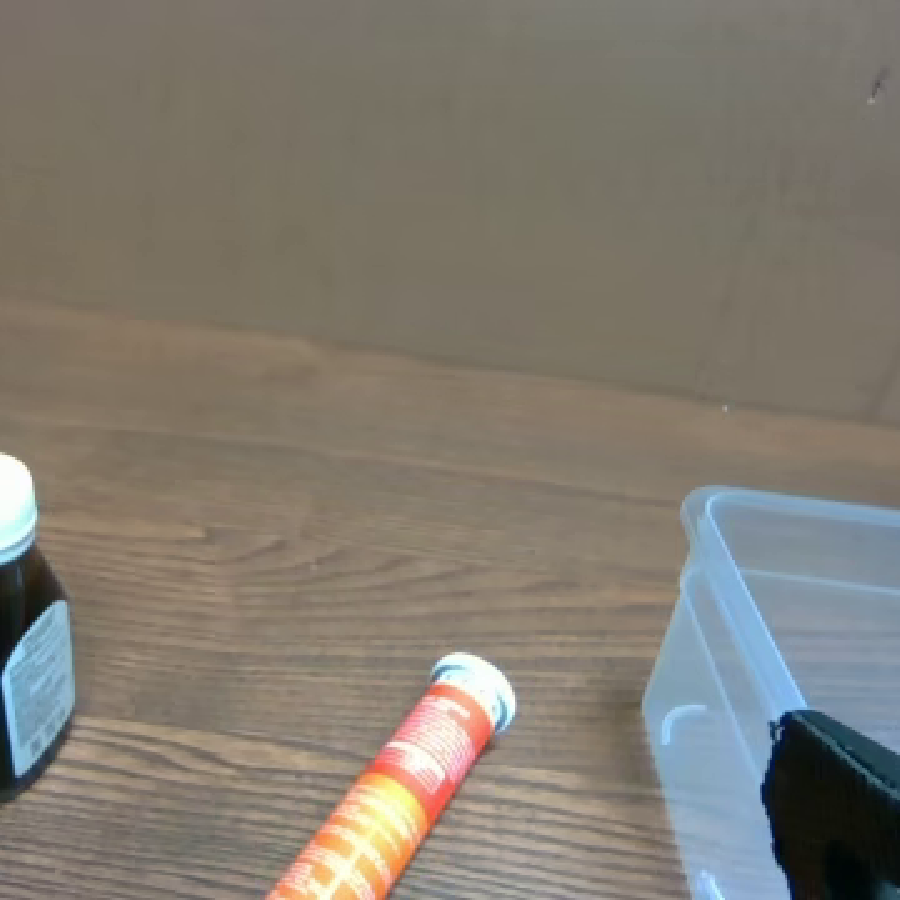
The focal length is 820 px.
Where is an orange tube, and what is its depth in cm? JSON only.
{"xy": [356, 858], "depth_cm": 22.8}
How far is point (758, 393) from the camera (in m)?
0.620
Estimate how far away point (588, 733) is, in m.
0.317
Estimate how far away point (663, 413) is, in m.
0.588
